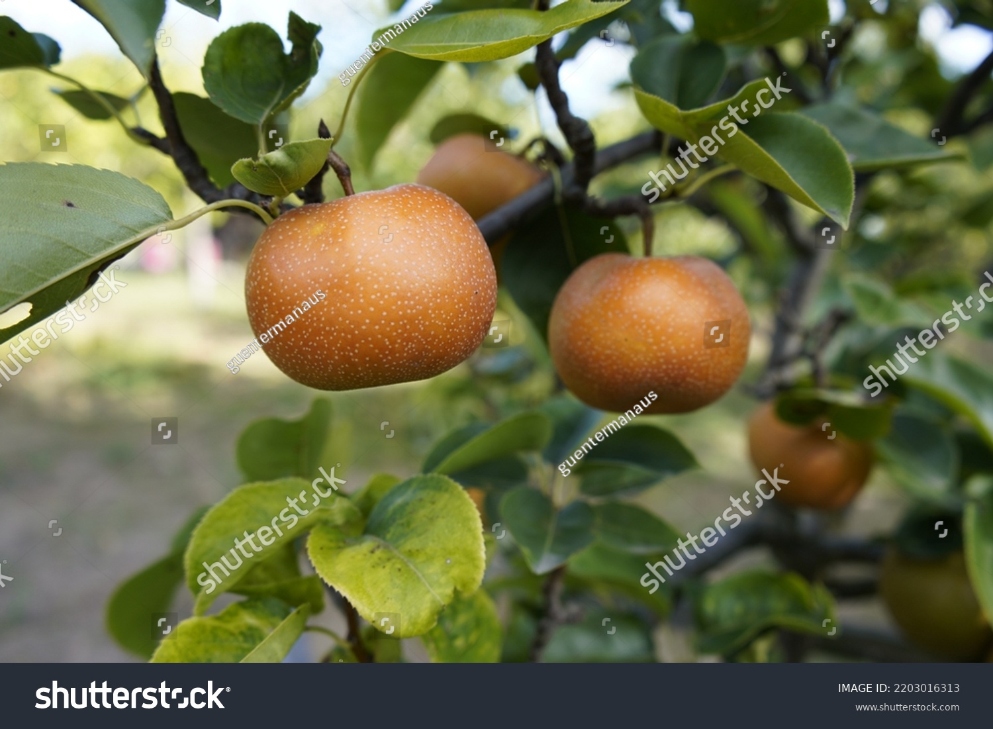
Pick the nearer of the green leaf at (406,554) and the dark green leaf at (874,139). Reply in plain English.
For the green leaf at (406,554) versus the dark green leaf at (874,139), closer to the camera is the green leaf.
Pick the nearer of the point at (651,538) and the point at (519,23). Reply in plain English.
For the point at (651,538) versus the point at (519,23), closer to the camera is the point at (519,23).
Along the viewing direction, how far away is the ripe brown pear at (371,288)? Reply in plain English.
From the viewpoint of this photo, the ripe brown pear at (371,288) is 35.2 cm away.
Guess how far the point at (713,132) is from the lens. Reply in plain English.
The estimated depth of the point at (713,132) from the camera is 39.7 cm.
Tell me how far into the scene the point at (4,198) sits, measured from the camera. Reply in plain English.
The point at (4,198) sits 34.8 cm from the camera.
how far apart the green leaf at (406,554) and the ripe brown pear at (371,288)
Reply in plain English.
The green leaf at (406,554) and the ripe brown pear at (371,288) are 10.2 cm apart.
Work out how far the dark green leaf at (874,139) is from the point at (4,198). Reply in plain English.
The straight-line distance between the dark green leaf at (874,139) and the point at (4,198) is 34.3 cm.
